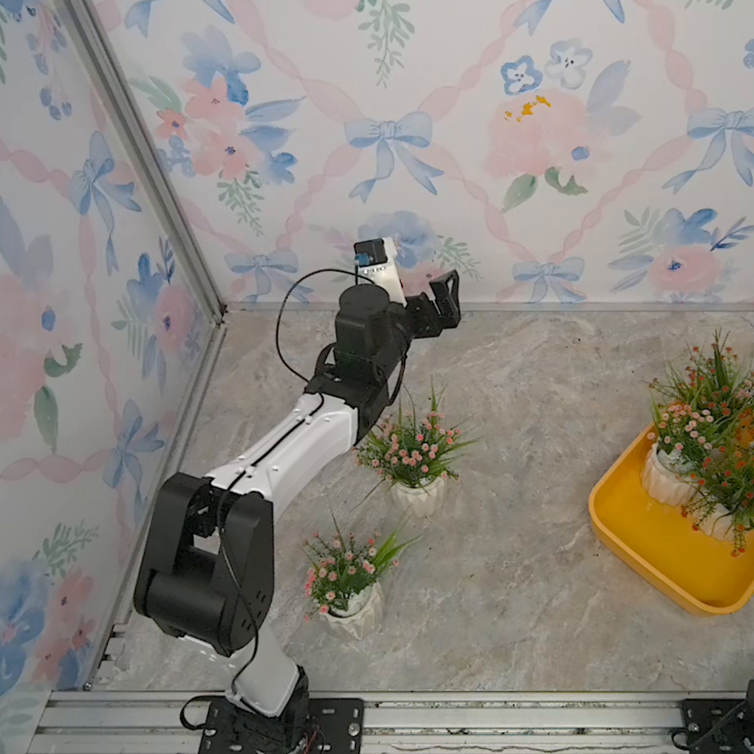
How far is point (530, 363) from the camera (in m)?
1.144
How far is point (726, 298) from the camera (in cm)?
125.9
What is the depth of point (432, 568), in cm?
89.3
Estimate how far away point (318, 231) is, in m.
1.123
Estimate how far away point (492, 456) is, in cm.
101.0
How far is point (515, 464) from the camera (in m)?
1.007
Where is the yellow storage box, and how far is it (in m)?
(680, 556), 0.824 m
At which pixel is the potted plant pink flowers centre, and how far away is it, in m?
(411, 452), 0.841 m
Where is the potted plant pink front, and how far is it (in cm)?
(339, 564), 74.6 cm
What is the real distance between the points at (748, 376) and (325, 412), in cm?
65.5
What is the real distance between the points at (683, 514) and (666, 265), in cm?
56.6
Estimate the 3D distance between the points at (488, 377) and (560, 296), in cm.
26.4
